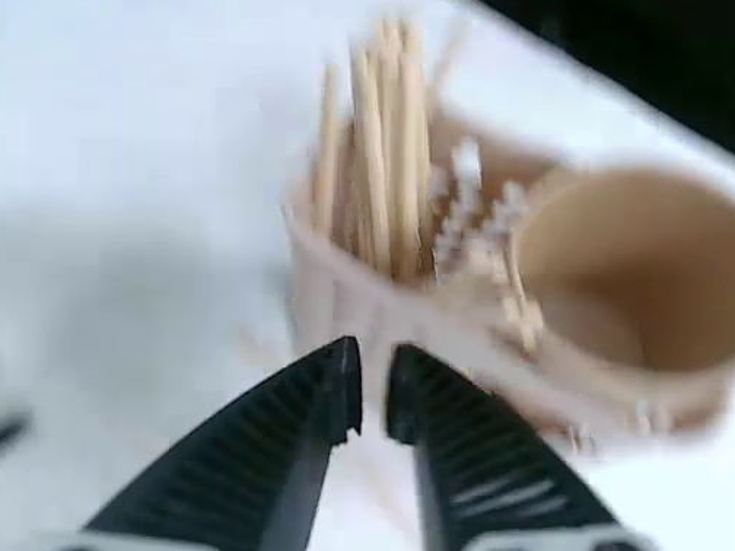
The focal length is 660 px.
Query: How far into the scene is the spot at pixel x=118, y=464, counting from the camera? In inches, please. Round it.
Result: 13 in
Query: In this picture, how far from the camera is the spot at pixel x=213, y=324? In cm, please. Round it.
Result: 35 cm
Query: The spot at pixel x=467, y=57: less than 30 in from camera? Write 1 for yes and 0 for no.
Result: 1
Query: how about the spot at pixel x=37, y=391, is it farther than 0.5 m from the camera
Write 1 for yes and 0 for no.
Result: 0
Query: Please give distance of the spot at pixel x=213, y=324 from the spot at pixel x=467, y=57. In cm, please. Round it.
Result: 24 cm
